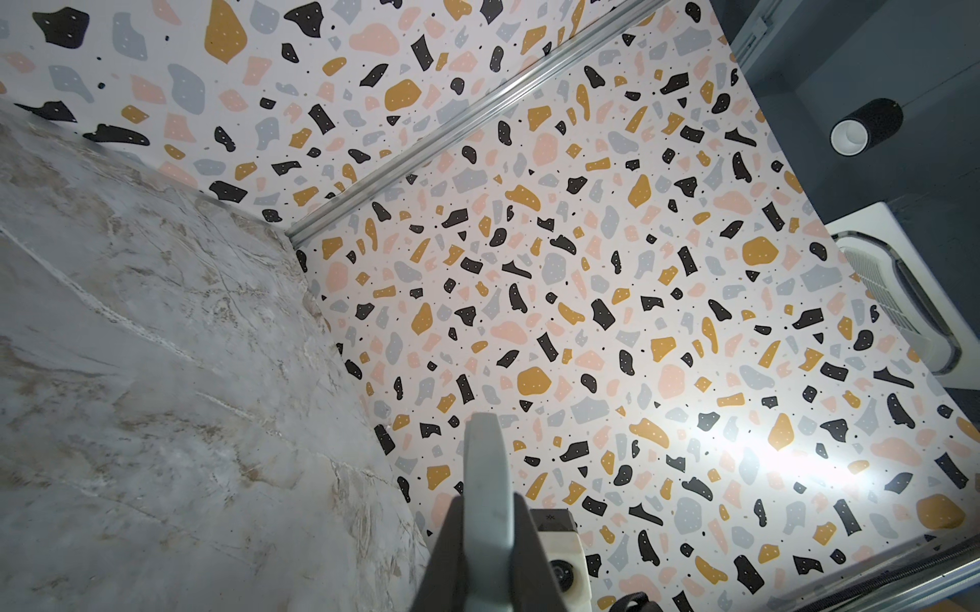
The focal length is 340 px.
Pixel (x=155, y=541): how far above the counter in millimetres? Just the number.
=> 0
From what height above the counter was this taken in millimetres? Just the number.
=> 322
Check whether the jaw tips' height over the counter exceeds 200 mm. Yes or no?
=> Yes.
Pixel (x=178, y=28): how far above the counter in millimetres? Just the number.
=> 150
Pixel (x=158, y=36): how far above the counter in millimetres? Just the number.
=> 131
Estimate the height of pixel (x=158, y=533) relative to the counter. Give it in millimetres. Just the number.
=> 0
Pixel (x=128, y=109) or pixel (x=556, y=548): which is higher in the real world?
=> pixel (x=556, y=548)
